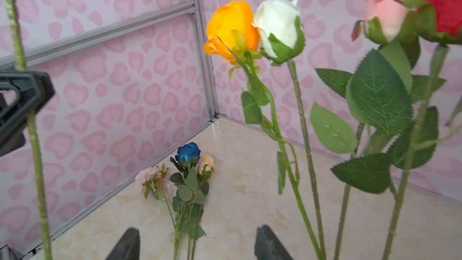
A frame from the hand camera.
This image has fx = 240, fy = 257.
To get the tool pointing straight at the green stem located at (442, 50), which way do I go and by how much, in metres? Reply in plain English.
Aligning the claw with the green stem located at (442, 50) in the tool frame takes 0.158 metres to the right and 0.047 metres up.

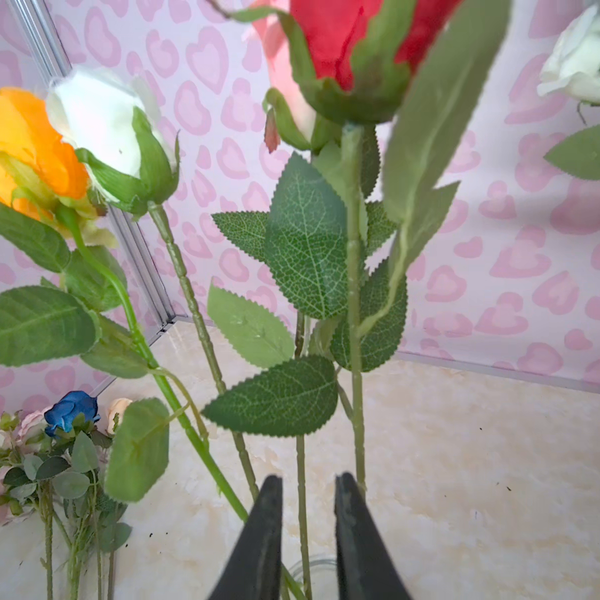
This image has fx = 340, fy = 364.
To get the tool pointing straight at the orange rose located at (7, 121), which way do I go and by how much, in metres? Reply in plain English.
Aligning the claw with the orange rose located at (7, 121) in the tool frame takes 0.134 metres to the left and 0.088 metres up.

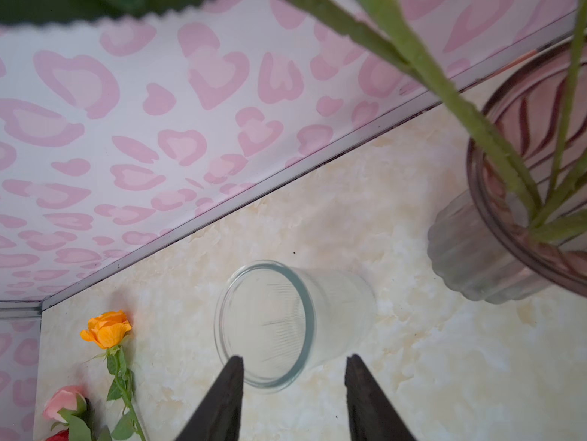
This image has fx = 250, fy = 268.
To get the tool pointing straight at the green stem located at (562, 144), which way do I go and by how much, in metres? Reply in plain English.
Aligning the claw with the green stem located at (562, 144) in the tool frame takes 0.130 metres to the right and 0.066 metres up.

